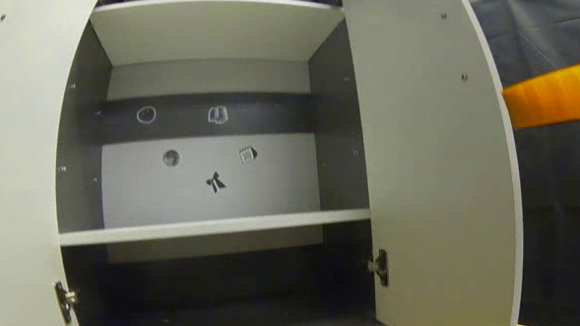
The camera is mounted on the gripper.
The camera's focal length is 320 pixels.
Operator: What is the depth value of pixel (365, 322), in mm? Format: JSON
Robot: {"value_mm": 429}
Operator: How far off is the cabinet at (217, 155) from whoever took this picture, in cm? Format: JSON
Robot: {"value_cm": 70}
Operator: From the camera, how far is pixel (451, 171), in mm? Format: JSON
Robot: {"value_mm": 305}
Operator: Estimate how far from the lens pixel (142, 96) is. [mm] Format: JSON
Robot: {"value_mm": 682}
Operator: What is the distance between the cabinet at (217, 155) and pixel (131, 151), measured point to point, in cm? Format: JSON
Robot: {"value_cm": 20}
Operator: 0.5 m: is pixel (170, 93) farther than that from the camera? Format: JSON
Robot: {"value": true}
